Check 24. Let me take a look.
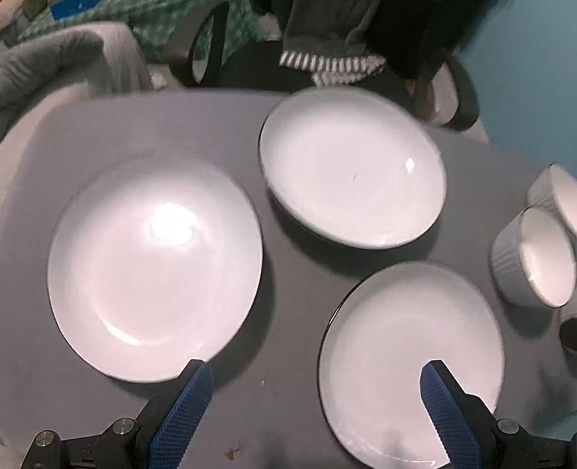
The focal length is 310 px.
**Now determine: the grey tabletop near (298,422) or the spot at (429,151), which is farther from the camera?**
The spot at (429,151)

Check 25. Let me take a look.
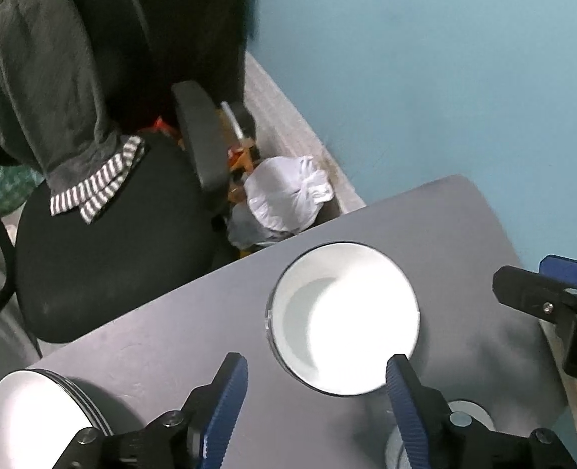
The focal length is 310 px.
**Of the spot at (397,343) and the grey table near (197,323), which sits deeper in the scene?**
The grey table near (197,323)

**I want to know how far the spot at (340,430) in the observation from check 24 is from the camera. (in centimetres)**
18.5 centimetres

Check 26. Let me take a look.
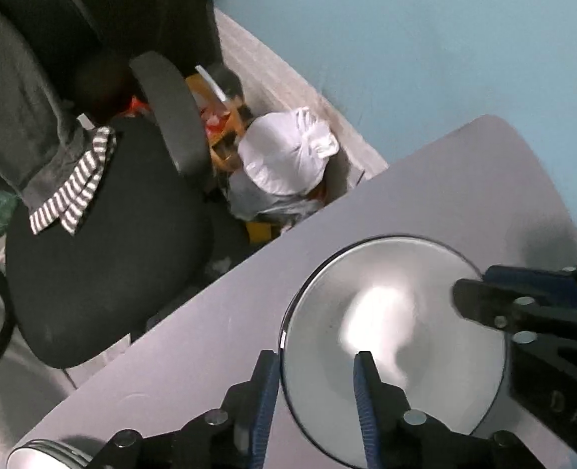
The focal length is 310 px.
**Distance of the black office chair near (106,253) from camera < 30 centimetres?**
No

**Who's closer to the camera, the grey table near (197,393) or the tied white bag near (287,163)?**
The grey table

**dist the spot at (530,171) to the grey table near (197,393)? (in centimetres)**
37.6 centimetres

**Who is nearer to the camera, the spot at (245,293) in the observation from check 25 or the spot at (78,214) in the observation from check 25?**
The spot at (245,293) in the observation from check 25

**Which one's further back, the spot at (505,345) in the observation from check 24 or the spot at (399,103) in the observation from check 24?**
The spot at (399,103) in the observation from check 24

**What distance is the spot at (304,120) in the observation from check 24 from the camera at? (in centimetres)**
27.1 centimetres

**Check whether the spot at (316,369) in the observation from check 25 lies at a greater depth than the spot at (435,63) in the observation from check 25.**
No

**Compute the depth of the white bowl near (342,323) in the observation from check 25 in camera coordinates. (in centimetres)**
24.2 centimetres

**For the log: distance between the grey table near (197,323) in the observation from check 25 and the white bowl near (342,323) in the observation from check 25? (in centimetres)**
12.9 centimetres

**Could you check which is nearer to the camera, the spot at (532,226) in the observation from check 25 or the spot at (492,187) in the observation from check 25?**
The spot at (532,226) in the observation from check 25

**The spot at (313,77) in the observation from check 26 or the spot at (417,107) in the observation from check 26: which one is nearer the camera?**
The spot at (417,107) in the observation from check 26

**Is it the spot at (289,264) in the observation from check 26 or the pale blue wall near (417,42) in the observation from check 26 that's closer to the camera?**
The spot at (289,264) in the observation from check 26

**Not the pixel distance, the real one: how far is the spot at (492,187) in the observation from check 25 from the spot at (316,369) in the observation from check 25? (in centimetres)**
32.0 centimetres

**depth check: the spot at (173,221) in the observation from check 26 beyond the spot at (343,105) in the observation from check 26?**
No

